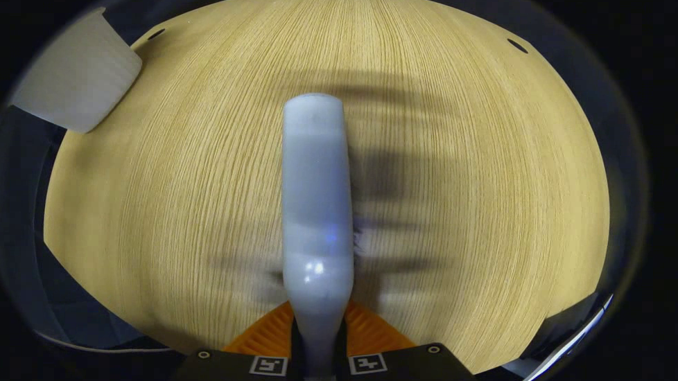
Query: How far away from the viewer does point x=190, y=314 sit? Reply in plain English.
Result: It's roughly 5.7 in from the lens.
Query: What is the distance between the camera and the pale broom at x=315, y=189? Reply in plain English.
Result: Estimated at 4.2 in.
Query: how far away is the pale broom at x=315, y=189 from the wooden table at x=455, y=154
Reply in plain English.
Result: I get 5.8 in.
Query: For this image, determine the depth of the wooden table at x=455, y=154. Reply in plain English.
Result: It's 7.2 in away.
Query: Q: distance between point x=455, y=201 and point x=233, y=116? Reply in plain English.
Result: They're about 8.7 in apart.
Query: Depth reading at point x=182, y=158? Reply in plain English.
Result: The depth is 7.0 in.
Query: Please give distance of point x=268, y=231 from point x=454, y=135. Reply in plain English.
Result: About 7.6 in.
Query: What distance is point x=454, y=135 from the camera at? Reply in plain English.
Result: About 7.4 in.
